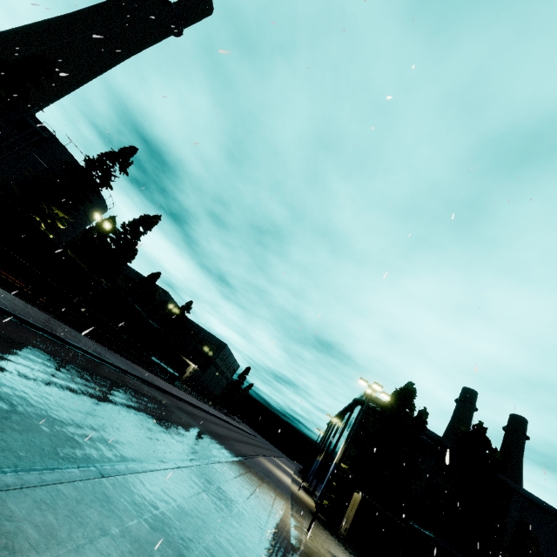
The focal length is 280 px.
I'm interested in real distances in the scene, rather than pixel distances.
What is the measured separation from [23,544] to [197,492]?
726cm

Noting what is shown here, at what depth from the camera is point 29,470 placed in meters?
5.20

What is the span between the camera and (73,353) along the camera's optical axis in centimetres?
1702

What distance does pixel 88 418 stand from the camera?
9609 mm

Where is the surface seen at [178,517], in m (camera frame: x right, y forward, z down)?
(-2.53, 7.07, 6.07)

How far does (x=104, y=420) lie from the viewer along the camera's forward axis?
10492 mm

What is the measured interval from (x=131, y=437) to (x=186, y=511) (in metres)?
4.56

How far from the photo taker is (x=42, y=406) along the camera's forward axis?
26.3ft

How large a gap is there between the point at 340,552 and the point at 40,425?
70.2 feet

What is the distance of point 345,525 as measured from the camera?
54.4ft

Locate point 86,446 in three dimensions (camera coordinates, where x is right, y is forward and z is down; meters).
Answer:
(-5.31, 7.71, 4.66)

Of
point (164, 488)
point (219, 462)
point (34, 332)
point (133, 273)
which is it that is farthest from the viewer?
point (133, 273)

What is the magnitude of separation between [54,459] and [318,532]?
21.0m

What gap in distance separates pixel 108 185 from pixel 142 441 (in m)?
32.0

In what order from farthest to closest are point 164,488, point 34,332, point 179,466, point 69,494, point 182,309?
1. point 182,309
2. point 34,332
3. point 179,466
4. point 164,488
5. point 69,494

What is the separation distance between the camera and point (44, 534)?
3.92 m

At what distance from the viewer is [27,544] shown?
11.9 feet

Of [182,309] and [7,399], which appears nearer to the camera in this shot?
[7,399]

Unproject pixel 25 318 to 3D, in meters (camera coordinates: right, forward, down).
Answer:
(-13.67, 15.06, 2.14)

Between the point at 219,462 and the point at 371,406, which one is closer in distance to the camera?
the point at 219,462

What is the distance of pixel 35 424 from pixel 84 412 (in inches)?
126

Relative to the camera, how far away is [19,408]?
23.2 ft

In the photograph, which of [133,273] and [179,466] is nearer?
[179,466]
